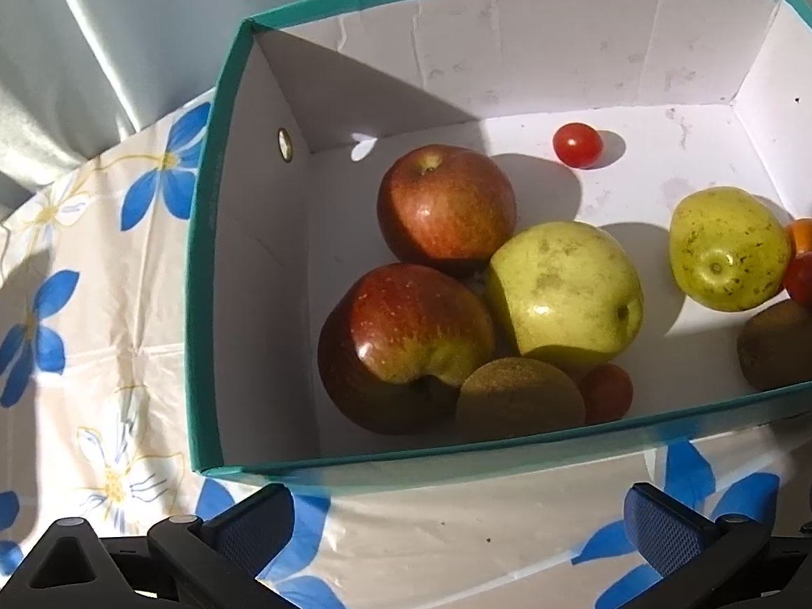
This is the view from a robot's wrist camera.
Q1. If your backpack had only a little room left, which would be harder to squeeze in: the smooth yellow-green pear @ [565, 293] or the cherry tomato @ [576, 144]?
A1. the smooth yellow-green pear

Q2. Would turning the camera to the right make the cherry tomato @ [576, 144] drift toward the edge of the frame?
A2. no

